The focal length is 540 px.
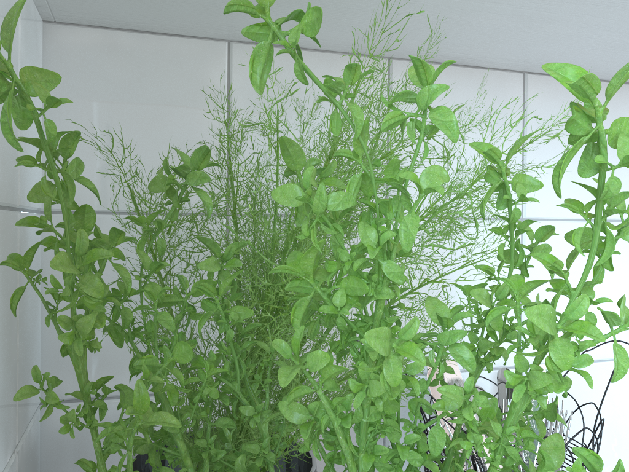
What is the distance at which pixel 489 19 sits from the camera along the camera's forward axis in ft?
1.69

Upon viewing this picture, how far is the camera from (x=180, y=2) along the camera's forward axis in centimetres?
48

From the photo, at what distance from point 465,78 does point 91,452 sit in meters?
0.59

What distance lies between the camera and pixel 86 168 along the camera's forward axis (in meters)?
0.54

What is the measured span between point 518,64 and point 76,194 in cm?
52

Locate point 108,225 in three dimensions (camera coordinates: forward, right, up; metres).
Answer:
(0.55, -0.19, 0.00)

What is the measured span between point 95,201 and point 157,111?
11cm

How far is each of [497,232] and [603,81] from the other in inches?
25.4

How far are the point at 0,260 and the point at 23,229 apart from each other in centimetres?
8

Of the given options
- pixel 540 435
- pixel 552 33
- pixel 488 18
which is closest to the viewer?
pixel 540 435

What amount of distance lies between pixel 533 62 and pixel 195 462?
0.61m

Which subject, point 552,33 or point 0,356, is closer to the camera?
point 0,356

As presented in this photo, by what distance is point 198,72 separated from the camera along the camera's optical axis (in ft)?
1.87

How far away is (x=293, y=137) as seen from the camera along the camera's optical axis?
60cm

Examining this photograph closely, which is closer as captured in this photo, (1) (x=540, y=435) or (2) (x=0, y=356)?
(1) (x=540, y=435)

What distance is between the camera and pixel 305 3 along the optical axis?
0.48m

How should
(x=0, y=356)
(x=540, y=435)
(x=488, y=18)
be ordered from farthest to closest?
(x=488, y=18) > (x=0, y=356) > (x=540, y=435)

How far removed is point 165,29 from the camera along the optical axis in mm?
549

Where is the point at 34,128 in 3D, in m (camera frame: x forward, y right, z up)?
(0.49, -0.24, 0.09)

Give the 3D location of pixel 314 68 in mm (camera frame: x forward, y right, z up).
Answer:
(606, 18, 179)

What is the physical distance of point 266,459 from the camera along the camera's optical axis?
21 centimetres

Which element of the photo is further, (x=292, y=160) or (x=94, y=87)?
(x=94, y=87)

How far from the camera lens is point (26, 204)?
0.45 metres
